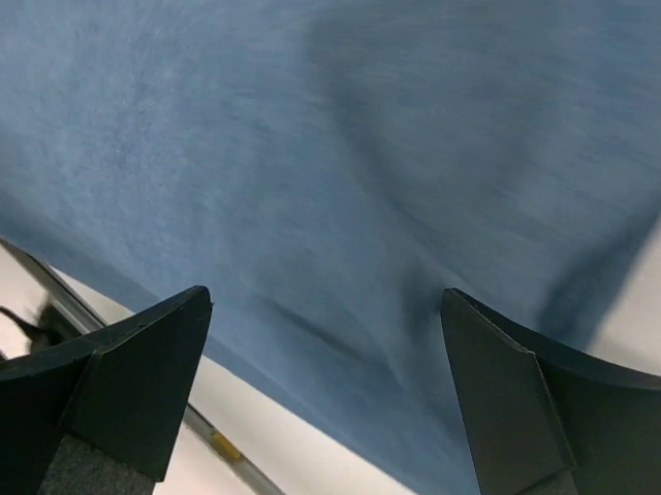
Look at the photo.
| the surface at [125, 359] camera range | 4 inches |
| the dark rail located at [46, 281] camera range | 20 inches |
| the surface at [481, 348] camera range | 4 inches |
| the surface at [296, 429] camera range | 14 inches |
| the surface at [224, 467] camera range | 15 inches |
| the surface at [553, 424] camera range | 3 inches |
